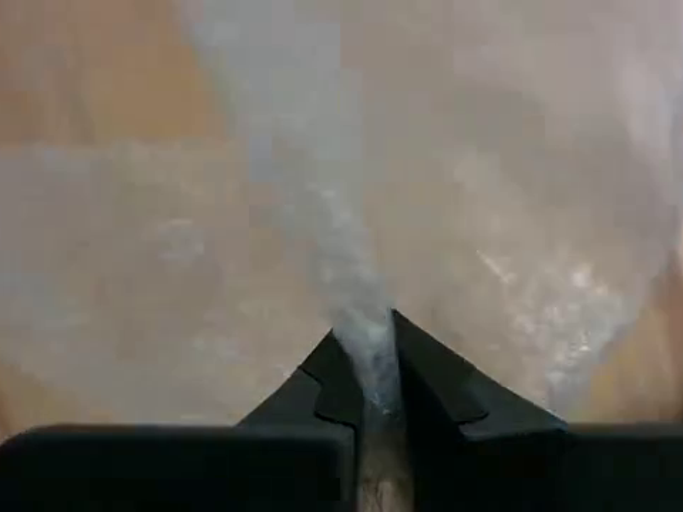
Measured from the camera, point (7, 78) is 18.6 centimetres away.
The distance of point (90, 248) from point (152, 489) is about 17.3 centimetres.
Out of point (152, 489) and point (275, 236), the one further from the camera is point (275, 236).
The z-distance from the camera to point (111, 68) is 18.8 centimetres.
